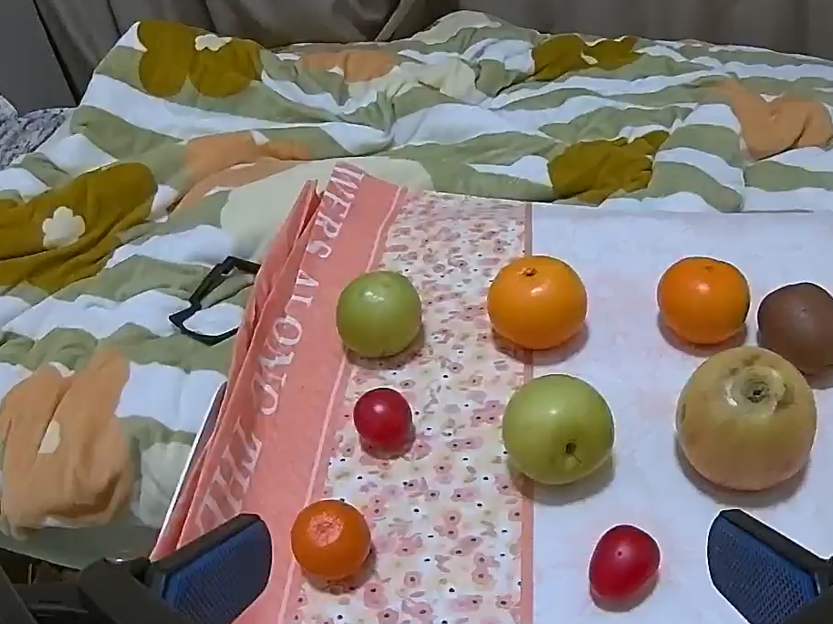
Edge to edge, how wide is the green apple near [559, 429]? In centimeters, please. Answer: About 5.3 cm.
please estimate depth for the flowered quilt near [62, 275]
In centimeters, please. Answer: About 81.9 cm.
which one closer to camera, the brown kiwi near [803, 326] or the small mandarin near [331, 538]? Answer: The small mandarin.
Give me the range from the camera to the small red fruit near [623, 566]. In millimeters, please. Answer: About 283 mm.
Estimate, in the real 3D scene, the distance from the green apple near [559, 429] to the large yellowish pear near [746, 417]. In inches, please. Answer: About 3.4 in.
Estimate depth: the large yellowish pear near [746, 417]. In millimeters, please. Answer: About 299 mm.
